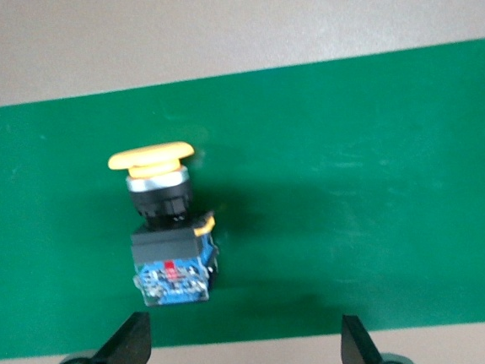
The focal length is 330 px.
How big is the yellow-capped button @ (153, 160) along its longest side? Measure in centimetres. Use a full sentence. The real-world length of the yellow-capped button @ (153, 160) comes to approximately 4.0 cm.
